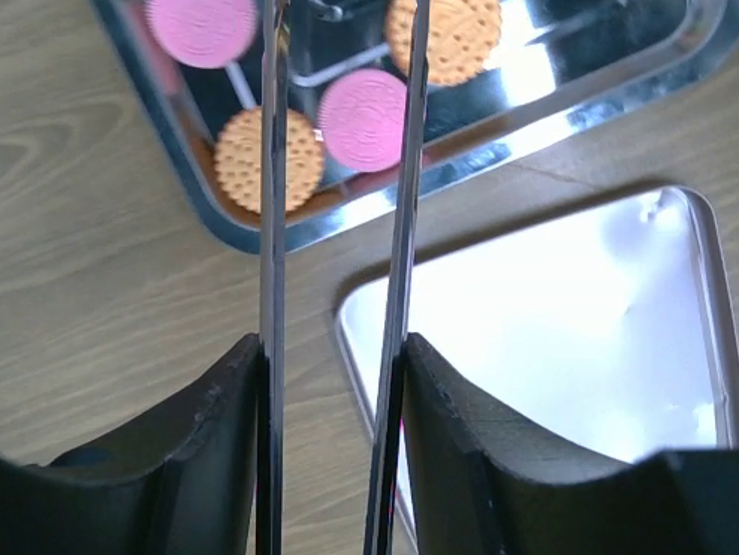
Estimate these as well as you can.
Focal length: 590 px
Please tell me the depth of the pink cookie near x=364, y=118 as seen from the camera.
26.0 centimeters or so.
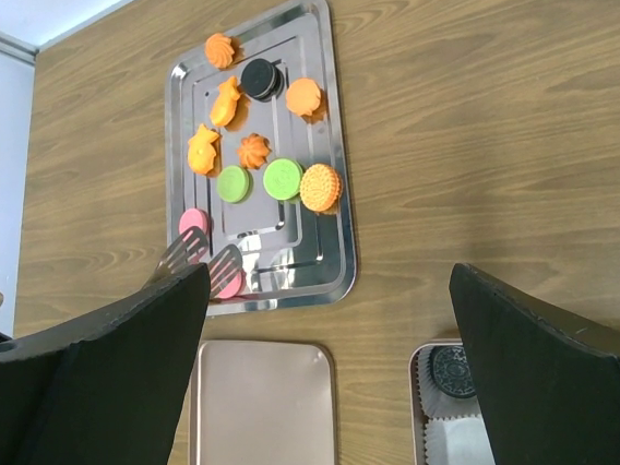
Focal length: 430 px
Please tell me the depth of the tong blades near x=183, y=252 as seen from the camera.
54.2 centimeters or so.
